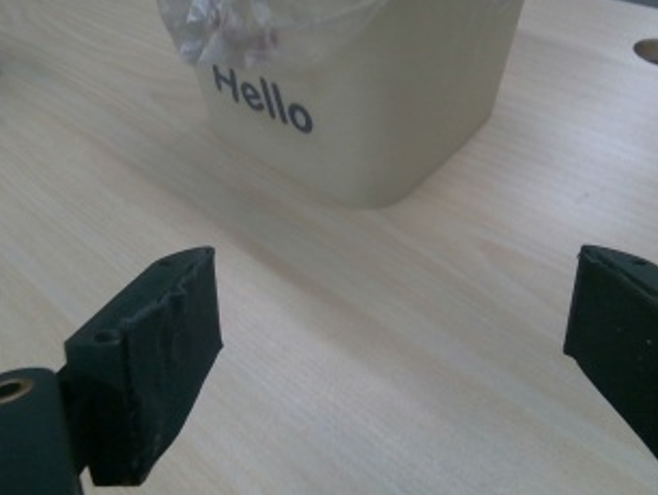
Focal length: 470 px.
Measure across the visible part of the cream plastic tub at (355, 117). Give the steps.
Actual span: about 16.3 cm
Opposite edges: (239, 150), (509, 48)
Span in pixels = sqrt((509 - 239)^2 + (150 - 48)^2) = 289 px
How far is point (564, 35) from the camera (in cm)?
36.9
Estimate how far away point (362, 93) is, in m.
0.192
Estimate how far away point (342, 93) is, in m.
0.194
